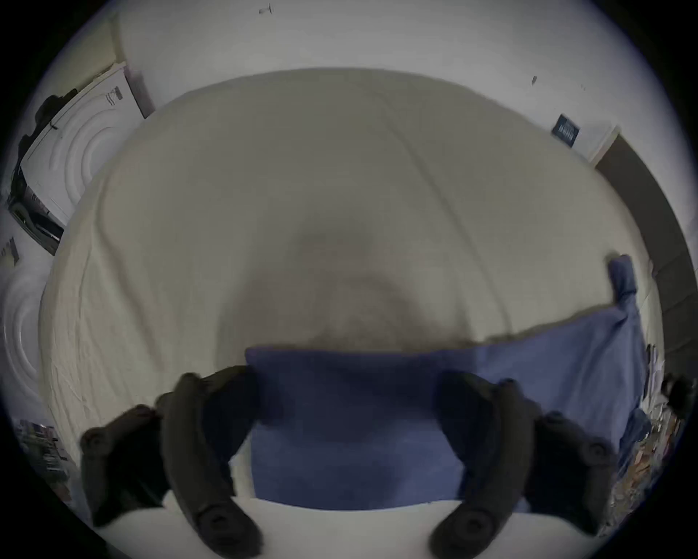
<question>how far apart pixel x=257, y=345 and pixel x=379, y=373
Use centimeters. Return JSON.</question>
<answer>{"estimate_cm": 6.9}</answer>
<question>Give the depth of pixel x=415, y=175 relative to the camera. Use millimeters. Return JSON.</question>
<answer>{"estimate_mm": 161}</answer>
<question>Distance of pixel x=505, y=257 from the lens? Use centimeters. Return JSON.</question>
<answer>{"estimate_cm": 13.2}</answer>
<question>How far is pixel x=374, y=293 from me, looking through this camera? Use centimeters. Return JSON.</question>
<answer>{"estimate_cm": 11.8}</answer>
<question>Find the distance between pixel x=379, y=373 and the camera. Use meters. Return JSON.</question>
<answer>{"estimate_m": 0.104}</answer>
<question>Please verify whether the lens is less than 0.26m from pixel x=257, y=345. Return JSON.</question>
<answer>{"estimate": true}</answer>
